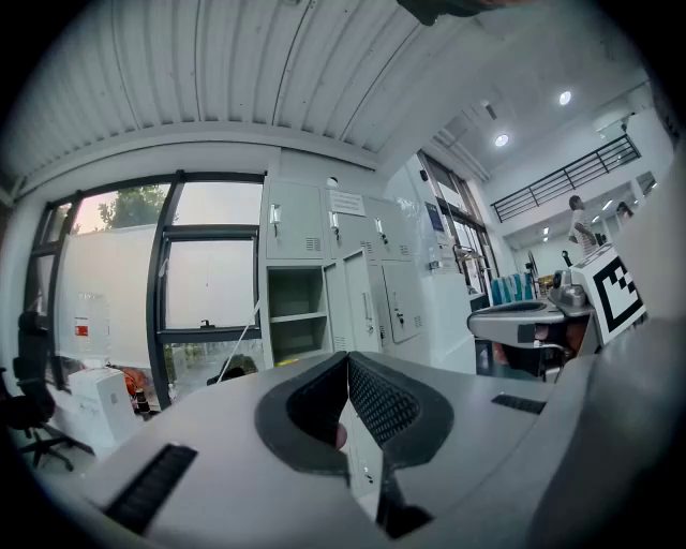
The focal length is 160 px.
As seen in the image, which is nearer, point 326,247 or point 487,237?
point 326,247

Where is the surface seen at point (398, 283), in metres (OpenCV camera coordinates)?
(0.302, 0.056, 0.883)

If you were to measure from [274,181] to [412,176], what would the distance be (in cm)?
233.7

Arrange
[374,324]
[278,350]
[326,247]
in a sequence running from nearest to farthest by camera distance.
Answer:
1. [374,324]
2. [326,247]
3. [278,350]

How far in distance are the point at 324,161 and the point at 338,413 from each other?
1.929 m

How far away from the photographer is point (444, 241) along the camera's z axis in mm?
2150

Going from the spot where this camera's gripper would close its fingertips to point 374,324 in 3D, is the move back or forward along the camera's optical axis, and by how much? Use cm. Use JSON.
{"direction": "forward", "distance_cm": 39.0}

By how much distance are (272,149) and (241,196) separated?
0.551 m

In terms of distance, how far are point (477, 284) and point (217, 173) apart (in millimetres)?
4857

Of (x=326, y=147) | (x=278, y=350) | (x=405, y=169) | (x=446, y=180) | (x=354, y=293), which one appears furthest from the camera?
(x=446, y=180)

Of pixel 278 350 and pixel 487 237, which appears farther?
pixel 487 237

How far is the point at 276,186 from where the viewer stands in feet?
2.337

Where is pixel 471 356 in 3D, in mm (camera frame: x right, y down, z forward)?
(1019, 669, 1023)

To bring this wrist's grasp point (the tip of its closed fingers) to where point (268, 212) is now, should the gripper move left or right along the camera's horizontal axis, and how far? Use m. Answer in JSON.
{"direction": "left", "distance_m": 0.350}

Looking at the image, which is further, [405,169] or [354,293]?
[405,169]

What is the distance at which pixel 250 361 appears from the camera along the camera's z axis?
4.075ft

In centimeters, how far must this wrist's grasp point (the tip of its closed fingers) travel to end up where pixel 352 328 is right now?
48.6

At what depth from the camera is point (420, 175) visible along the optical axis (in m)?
2.394

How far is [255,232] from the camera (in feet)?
4.151

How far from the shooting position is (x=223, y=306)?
1.067 m

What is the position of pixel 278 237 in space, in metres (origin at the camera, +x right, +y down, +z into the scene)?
(-0.287, -0.156, 0.663)

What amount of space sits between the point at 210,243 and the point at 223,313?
58.5 cm

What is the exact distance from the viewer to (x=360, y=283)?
564 millimetres

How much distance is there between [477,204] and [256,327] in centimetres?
689.6

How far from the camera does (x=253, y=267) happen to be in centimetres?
122.7

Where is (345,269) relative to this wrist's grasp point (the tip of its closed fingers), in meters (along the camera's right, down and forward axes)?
(-0.003, -0.069, 0.509)

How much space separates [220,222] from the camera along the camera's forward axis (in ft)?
3.901
